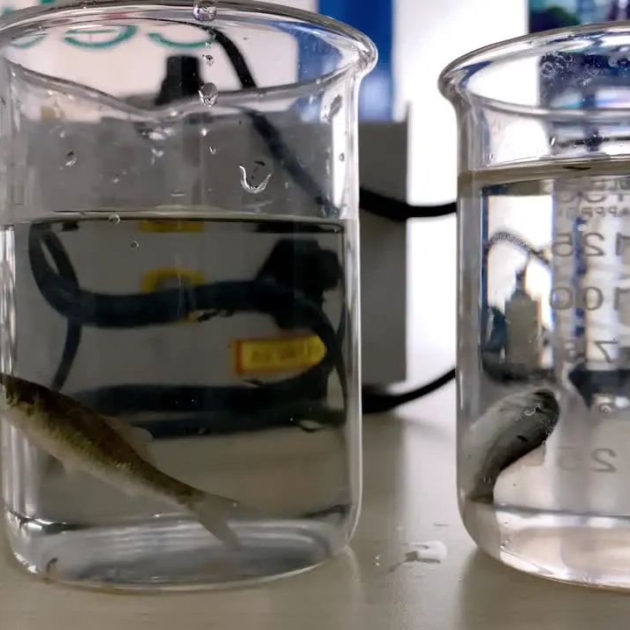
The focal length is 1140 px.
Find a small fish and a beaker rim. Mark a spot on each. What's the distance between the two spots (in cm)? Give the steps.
Small fish: pixel (106, 451), depth ≈ 19.2 cm
Beaker rim: pixel (545, 38), depth ≈ 19.5 cm
Gap across the image ≈ 10.3 cm
Depth gap = 19.5 − 19.2 = 0.3 cm
Total distance = √(gap across the image² + depth gap²) = √(10.3² + 0.3²) = 10.3 cm
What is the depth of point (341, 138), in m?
0.217
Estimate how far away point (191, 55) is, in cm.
20.6
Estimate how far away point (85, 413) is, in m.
0.194
